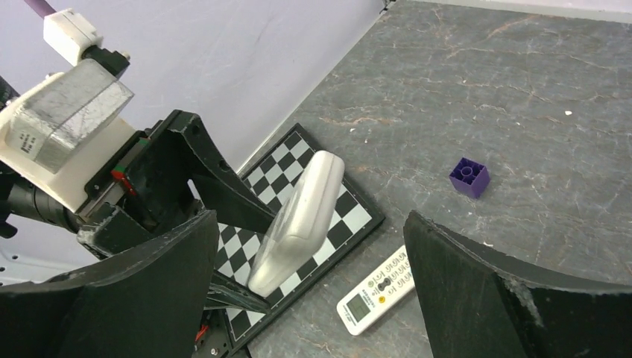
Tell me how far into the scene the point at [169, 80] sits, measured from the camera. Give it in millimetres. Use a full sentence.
The distance between the lens and the point at [169, 80] is 655 mm.

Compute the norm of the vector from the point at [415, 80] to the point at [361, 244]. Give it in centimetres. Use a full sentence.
The actual distance between the point at [415, 80] and the point at [361, 244] is close to 31.6 cm.

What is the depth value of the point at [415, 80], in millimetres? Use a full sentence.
Measured from the camera, the point at [415, 80] is 583 mm away.

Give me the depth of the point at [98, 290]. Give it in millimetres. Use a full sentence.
The camera is separated from the point at [98, 290] by 66 mm.

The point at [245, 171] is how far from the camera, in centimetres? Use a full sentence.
The point at [245, 171] appears at a camera distance of 73.5 cm.

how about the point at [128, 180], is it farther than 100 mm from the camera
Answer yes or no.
yes

